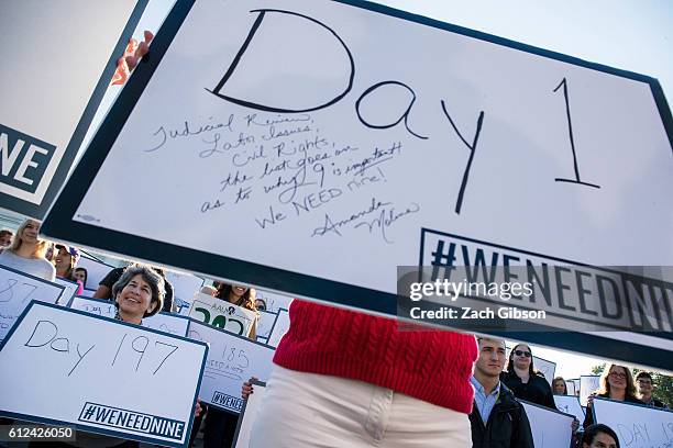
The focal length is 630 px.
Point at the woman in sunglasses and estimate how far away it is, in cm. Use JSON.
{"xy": [527, 378], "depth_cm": 497.0}
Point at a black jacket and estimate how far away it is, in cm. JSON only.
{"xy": [530, 389], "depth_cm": 489.1}
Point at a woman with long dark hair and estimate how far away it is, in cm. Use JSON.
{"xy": [614, 389], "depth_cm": 483.2}
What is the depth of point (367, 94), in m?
2.19
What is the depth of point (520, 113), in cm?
221.9
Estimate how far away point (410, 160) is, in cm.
213.4
